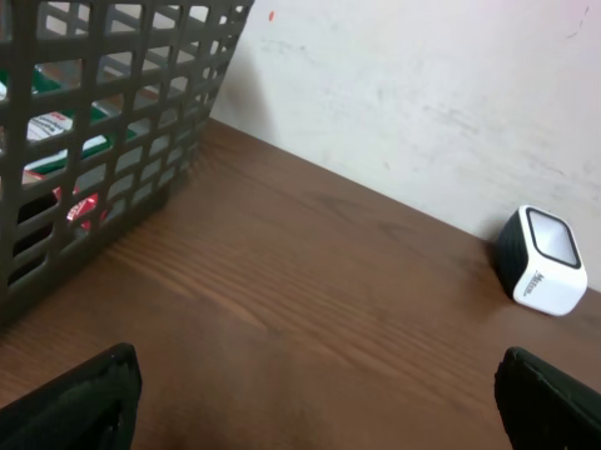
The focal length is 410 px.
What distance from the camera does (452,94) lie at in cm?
53.4

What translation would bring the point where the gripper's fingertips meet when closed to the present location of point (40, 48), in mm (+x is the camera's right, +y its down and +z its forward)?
(-97, -98, 55)

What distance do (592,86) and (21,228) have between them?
0.61 meters

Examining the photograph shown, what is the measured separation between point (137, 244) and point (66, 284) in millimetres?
68

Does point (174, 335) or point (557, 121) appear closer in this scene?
point (174, 335)

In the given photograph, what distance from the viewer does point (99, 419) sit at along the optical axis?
82 millimetres

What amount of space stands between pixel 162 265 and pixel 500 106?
465mm

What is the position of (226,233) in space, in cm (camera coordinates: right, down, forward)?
(-7.3, 0.8, 40.4)

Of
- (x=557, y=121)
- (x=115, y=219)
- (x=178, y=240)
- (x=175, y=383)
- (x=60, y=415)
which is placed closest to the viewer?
(x=60, y=415)

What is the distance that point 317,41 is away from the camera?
0.55m

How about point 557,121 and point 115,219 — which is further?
point 557,121

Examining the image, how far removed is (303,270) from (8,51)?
29.8cm

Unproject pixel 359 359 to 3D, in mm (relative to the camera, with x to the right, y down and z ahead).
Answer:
(49, 110, 329)

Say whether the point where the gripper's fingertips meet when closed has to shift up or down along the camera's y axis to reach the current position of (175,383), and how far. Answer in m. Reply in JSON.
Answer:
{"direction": "down", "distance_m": 0.066}

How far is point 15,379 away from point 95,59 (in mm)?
179

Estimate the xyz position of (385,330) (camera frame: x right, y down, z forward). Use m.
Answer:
(0.078, 0.097, 0.369)

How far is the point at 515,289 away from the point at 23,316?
1.603ft

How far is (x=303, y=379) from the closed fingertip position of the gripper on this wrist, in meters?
0.21

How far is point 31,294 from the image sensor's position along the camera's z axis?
0.847ft

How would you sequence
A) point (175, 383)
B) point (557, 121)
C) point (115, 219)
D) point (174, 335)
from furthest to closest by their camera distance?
point (557, 121), point (115, 219), point (174, 335), point (175, 383)

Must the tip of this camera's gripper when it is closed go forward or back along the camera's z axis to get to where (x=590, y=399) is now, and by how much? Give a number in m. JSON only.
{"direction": "back", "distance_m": 0.029}

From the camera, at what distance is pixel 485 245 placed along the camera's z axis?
0.60 metres

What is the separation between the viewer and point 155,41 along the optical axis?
22.0cm

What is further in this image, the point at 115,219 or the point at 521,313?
the point at 521,313

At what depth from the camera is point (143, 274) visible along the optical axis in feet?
1.07

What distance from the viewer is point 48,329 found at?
0.855ft

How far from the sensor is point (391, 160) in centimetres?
59.4
